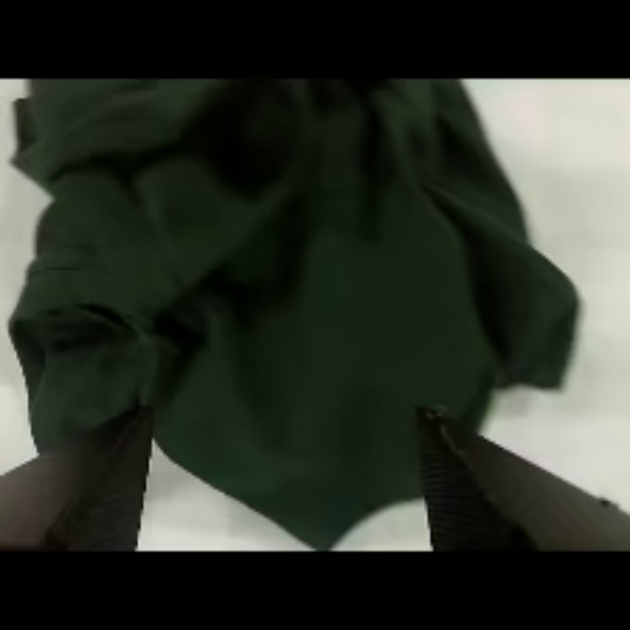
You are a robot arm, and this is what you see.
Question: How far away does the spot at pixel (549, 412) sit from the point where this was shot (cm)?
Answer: 31.5 centimetres

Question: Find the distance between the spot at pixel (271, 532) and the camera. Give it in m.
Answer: 0.331 metres

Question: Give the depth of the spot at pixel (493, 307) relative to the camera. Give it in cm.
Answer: 29.8 centimetres

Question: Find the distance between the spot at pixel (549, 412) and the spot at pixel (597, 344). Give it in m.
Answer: 0.038 metres

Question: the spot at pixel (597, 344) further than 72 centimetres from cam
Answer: no

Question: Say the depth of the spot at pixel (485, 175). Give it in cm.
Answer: 29.9 centimetres

